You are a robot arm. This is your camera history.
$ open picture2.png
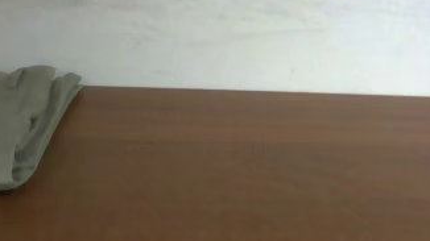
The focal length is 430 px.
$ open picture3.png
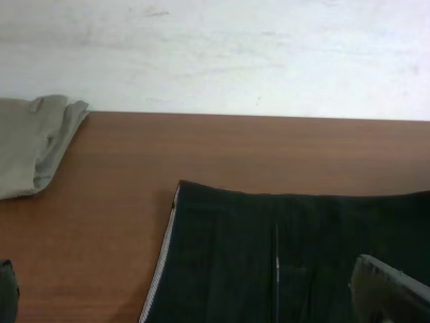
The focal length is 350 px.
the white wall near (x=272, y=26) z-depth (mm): 563
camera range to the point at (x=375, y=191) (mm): 460
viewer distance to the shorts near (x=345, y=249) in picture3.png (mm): 358
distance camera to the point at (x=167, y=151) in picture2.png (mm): 475
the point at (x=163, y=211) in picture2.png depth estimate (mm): 384
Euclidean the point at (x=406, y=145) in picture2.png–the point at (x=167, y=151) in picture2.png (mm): 285
